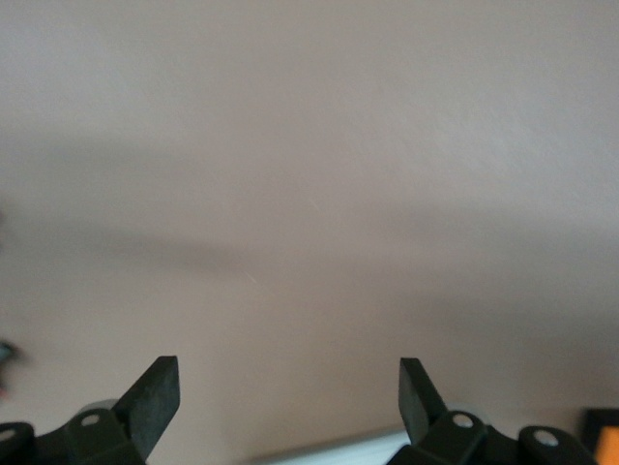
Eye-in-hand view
**Question:** How far off is pixel 424,390 from whoever took this picture? (Unit: inches) A rough figure will do. Digits only.
**Answer:** 5

**Question:** Let me know the depth of pixel 465,167. (Unit: inches) A rough figure will do. Digits only.
**Answer:** 14

**Question:** Give the depth of pixel 576,131 relative to the camera. (Unit: inches) A rough figure will do. Digits only.
**Answer:** 14

**Question:** Could you estimate how far pixel 477,223 is from the camera? (Unit: inches) A rough figure will do. Digits only.
**Answer:** 15

**Question:** Estimate how far from the lens pixel 262,401 is. (Unit: inches) A rough figure will do. Digits only.
**Answer:** 16

